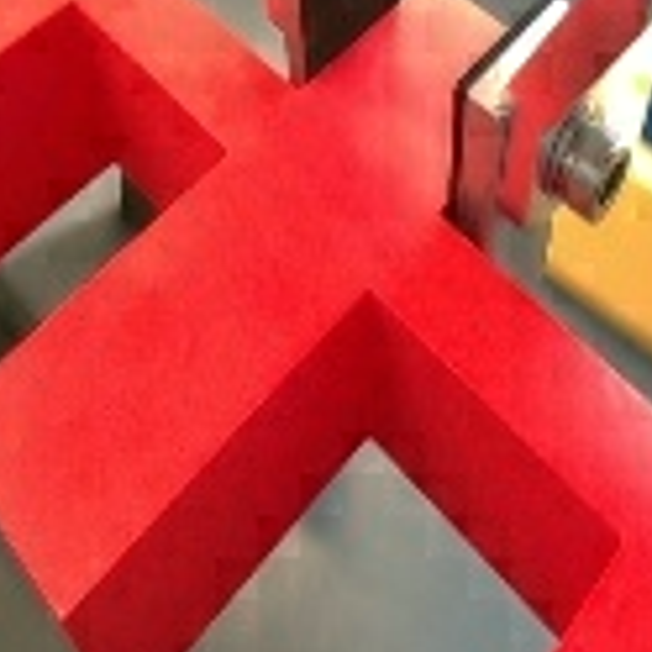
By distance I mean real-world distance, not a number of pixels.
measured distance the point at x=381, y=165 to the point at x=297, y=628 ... 137 millimeters.
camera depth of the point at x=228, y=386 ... 110 millimeters.
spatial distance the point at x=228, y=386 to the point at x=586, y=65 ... 57 millimeters.
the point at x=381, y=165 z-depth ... 128 millimeters.
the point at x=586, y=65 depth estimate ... 108 millimeters.
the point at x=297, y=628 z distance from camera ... 234 millimeters.
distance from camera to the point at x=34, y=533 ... 102 millimeters.
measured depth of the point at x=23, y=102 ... 152 millimeters.
